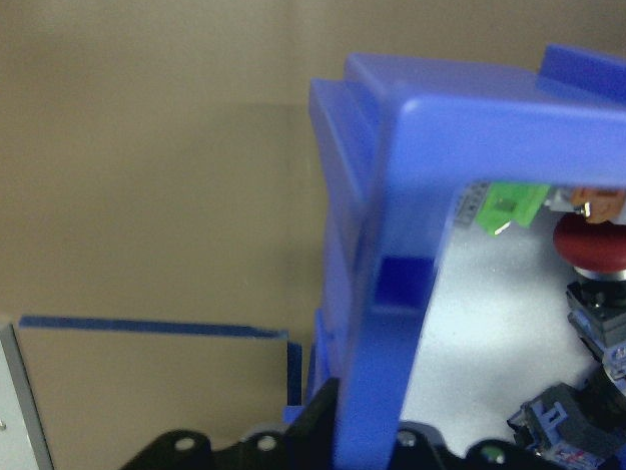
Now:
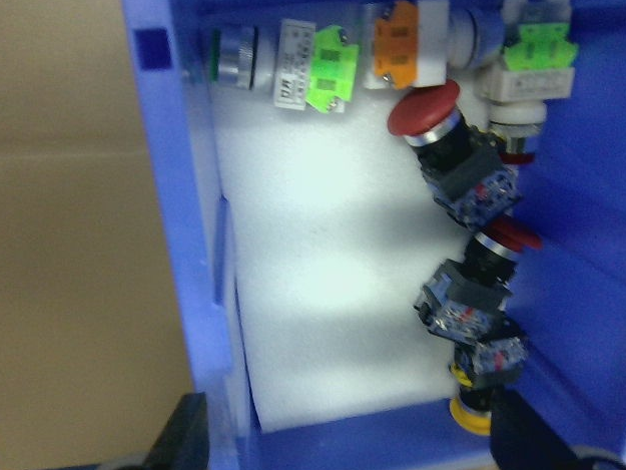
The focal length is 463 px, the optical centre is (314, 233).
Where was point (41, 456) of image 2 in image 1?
[98, 307]
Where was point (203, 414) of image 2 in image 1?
on the gripper
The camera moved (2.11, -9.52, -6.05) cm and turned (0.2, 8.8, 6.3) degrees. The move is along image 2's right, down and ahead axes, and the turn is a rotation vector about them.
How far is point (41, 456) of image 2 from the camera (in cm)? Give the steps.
Match in image 1: (98, 307)
Lens distortion: small
Corrected for the turn = (98, 307) rotated by (-0.2, -8.8, -6.3) degrees = (15, 345)
Disparity in y = 345 - 456 = -111 px
Pixels from centre = 345 - 233 = 112 px
Depth = (focal length * move down - pixels from centre * move ahead) / disparity = (463 * (-9.52) - 112 * (-6.05)) / (-111) = (-4407.76 - (-677.6)) / (-111) = -3730.16 / (-111) = 33.6 cm
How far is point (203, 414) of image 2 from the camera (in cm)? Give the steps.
Match in image 1: it moves with the camera, so can't triangulate
Depth: about 13.9 cm
